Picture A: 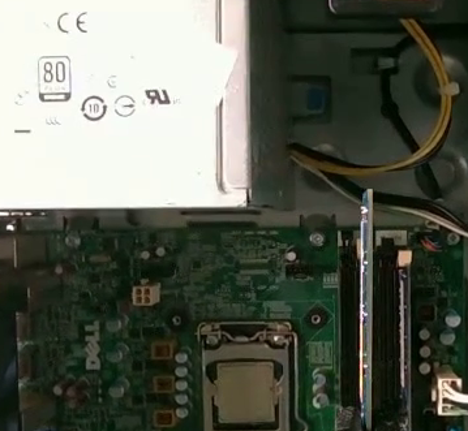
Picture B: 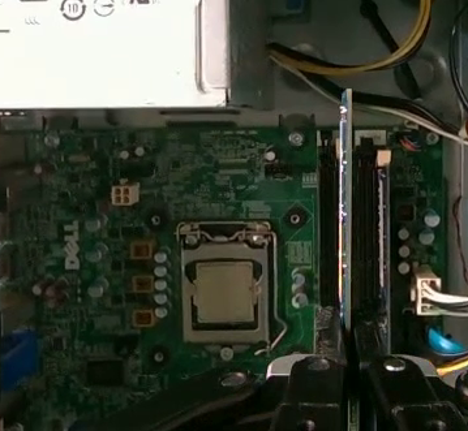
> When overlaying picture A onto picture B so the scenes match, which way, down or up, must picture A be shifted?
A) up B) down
A) up
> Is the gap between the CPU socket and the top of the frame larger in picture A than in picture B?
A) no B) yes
B) yes
